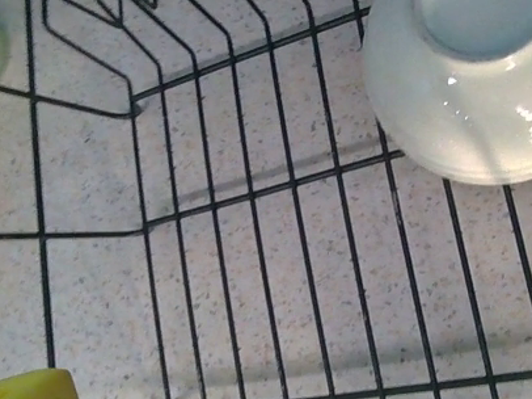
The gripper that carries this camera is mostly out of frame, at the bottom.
Depth aside, aligning with the cream cup @ 507,42 needs a move of 5.9 centimetres to the right and 4.5 centimetres up.
Along the tool axis, the cream cup @ 507,42 sits beyond the tool tip by 10.9 centimetres.
